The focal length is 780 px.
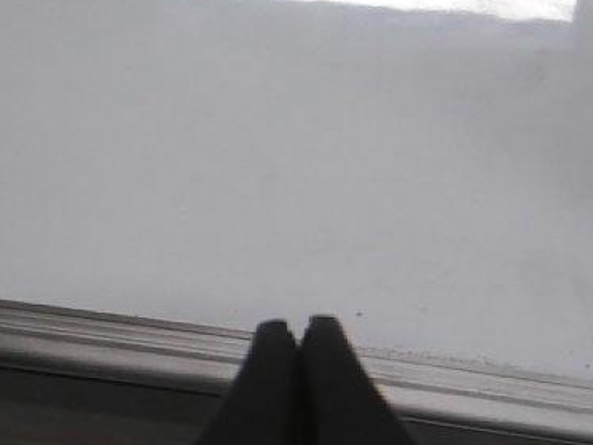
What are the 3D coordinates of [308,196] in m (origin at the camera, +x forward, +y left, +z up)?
(0.288, -0.004, 0.009)

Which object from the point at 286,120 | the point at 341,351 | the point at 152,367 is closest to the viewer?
the point at 341,351

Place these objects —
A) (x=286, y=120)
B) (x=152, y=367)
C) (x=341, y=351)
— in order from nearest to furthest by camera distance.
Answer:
(x=341, y=351) < (x=152, y=367) < (x=286, y=120)

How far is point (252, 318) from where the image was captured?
278 millimetres

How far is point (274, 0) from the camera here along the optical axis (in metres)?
0.30

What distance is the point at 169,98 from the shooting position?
0.29 m

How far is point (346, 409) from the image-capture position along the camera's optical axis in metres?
0.09

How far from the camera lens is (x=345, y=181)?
0.949ft

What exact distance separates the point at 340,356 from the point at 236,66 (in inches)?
8.44

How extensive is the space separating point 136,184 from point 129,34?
0.06 meters

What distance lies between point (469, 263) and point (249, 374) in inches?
7.81

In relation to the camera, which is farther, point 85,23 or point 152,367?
point 85,23

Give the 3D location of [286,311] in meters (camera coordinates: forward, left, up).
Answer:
(0.279, 0.004, -0.031)

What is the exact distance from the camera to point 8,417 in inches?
12.44

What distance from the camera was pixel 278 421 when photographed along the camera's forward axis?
3.40 inches

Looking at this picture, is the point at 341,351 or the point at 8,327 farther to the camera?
the point at 8,327

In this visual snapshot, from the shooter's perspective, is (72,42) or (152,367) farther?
(72,42)

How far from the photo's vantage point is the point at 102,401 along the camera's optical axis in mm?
291

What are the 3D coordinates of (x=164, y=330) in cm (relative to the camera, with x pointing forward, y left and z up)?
(27.5, 4.6, -3.7)

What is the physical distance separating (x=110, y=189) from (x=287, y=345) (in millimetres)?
197

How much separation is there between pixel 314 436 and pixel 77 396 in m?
0.23

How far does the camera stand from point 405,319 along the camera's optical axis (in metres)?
0.28

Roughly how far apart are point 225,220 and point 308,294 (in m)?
0.04
